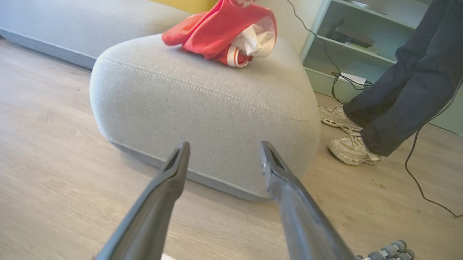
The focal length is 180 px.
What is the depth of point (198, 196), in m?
0.532
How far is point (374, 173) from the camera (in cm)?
82.3
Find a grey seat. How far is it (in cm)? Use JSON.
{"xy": [203, 108], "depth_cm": 36.7}
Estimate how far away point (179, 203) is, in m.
0.503
